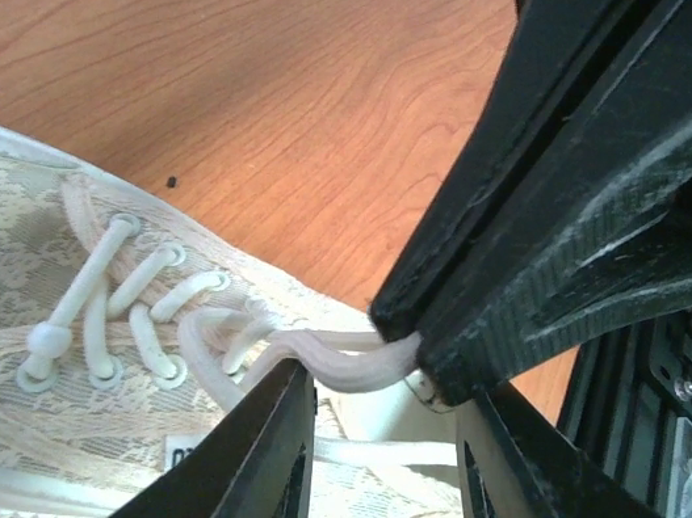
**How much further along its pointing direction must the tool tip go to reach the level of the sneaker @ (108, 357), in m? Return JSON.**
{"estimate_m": 0.034}

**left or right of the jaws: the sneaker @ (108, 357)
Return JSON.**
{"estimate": "left"}

